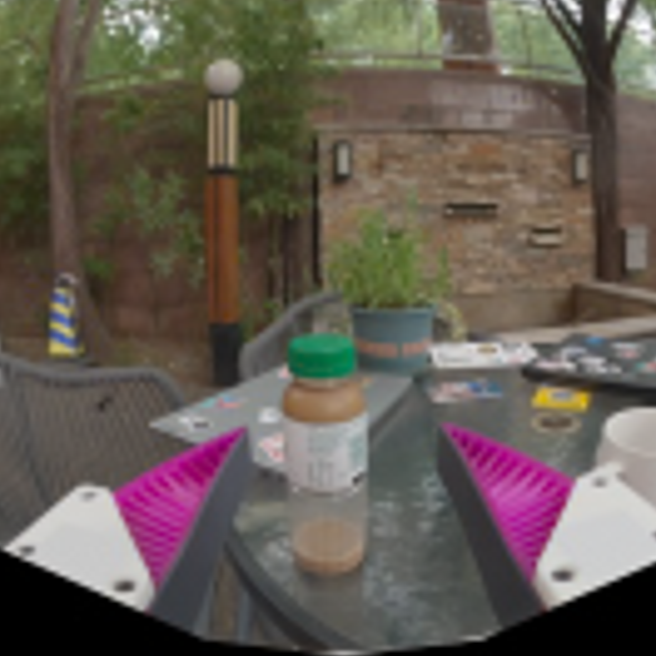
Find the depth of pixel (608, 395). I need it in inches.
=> That's 20.6 inches.
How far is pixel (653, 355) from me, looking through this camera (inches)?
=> Around 23.6 inches.
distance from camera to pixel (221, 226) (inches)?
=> Looks like 91.1 inches.
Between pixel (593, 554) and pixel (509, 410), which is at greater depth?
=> Pixel (509, 410) is more distant.
